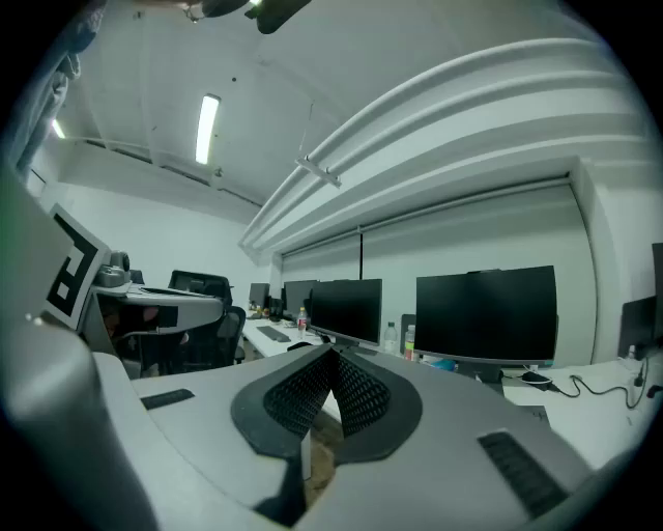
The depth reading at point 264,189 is 280 centimetres.
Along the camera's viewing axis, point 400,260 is 116 centimetres out.
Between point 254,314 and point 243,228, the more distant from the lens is point 243,228.
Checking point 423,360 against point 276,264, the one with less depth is point 423,360.
